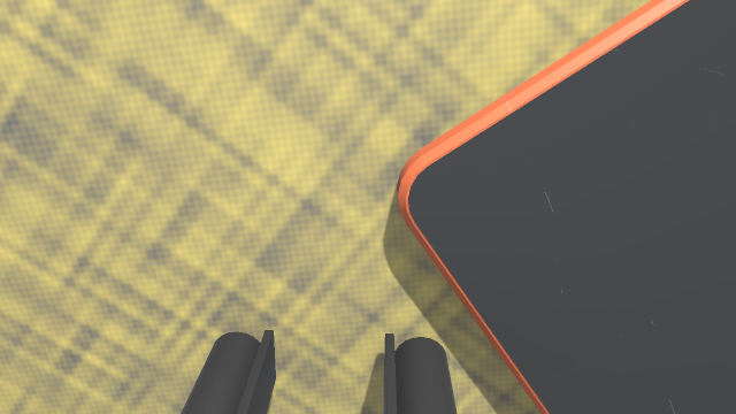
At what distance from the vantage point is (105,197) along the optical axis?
0.121 m

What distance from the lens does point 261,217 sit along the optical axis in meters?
0.123

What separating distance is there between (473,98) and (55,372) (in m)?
0.121

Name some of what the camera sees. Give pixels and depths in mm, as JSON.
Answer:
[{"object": "phone", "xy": [600, 217], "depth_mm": 114}]

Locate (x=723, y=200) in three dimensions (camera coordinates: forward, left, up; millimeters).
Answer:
(113, -73, 1)

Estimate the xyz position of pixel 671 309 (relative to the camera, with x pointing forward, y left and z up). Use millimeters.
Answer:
(122, -67, -23)

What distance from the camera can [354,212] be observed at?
123 mm

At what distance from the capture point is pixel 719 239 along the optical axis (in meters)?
0.116

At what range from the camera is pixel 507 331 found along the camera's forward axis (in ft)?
0.408

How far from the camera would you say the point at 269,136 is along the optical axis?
0.382ft

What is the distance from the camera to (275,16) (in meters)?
0.108

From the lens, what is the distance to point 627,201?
0.370ft
